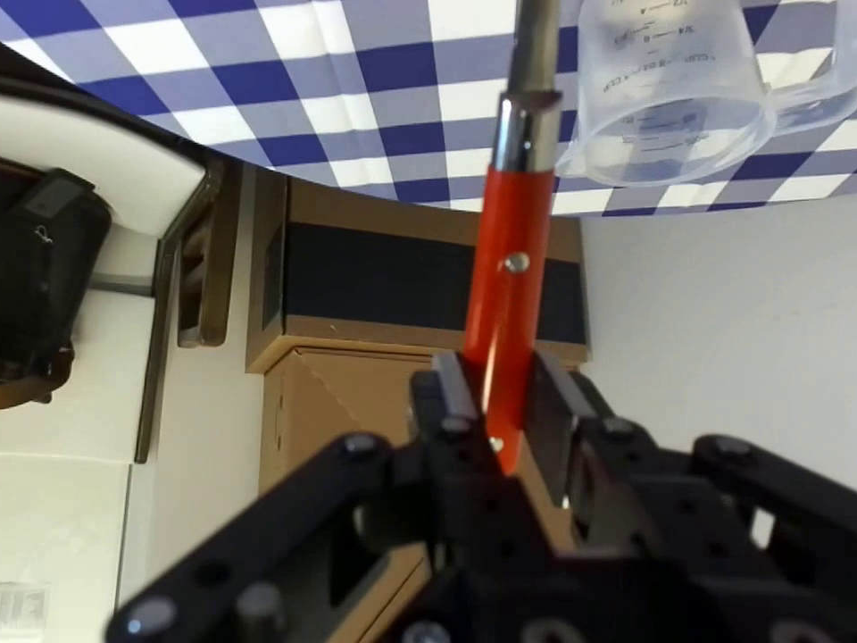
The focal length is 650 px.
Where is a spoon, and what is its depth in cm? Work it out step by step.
Pixel: (512, 241)
Endpoints: (478, 230), (547, 239)
Size in the image = √((547 − 478)² + (239 − 230)²) = 70 px
Actual size ≈ 1.5 cm
Depth = focal length × actual size ÷ size in the image = 650 × 1.5 ÷ 70 = 13.9 cm
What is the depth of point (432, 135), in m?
0.46
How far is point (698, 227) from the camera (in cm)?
93.3
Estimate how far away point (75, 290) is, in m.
1.04
